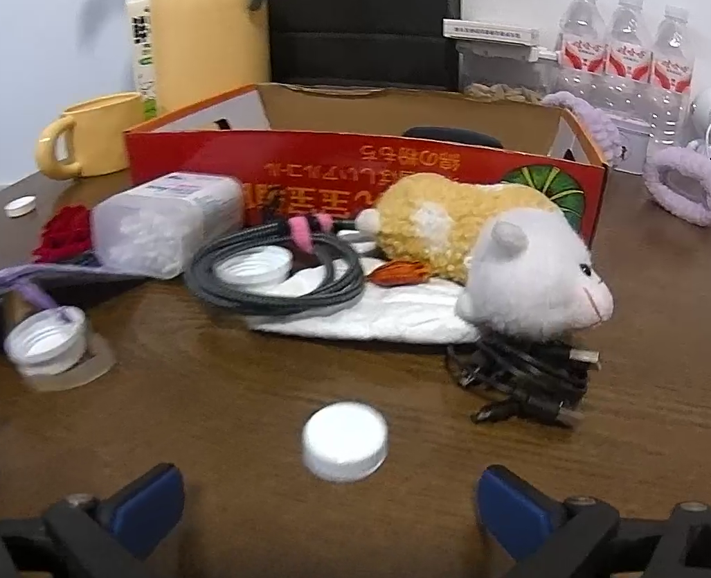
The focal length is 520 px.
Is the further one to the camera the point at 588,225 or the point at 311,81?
the point at 311,81

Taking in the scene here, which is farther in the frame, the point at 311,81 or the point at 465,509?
the point at 311,81

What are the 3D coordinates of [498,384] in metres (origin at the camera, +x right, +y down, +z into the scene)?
(0.057, 0.037, 0.197)

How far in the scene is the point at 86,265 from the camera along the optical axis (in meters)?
0.289

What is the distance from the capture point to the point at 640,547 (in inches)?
2.98

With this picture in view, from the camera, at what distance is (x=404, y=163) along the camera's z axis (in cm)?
30.2

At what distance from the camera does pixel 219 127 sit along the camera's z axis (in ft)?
1.506

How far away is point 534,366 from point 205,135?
9.94 inches

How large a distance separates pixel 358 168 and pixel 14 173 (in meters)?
1.139

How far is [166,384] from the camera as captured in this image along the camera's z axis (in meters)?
0.211

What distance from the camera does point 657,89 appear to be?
1.815ft

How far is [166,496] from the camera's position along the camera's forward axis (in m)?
0.114

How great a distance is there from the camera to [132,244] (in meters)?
0.279

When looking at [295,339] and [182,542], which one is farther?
[295,339]

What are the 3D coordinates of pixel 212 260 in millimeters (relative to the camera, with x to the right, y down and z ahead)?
(-75, -16, 267)

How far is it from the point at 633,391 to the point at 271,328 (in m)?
0.172

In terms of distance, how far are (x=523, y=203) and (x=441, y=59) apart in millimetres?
406

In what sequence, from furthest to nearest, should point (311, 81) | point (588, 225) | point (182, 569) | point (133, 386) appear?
point (311, 81) → point (588, 225) → point (133, 386) → point (182, 569)

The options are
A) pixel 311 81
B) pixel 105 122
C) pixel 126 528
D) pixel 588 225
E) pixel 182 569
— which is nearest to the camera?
pixel 126 528

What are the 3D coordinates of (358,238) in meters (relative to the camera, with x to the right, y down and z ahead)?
(0.002, -0.029, 0.301)

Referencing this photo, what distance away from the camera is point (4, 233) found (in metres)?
0.379

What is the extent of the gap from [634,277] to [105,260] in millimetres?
338

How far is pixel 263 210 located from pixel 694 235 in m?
0.366
